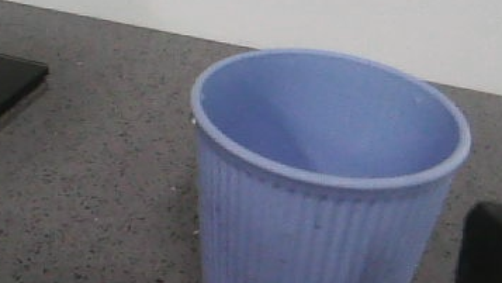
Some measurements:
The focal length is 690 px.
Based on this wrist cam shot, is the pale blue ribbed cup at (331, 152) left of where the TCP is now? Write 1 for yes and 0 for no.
0

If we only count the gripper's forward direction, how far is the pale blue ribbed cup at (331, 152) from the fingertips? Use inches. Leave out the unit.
4.6

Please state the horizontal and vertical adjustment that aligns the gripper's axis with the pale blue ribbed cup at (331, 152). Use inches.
1.7 right, 1.6 down

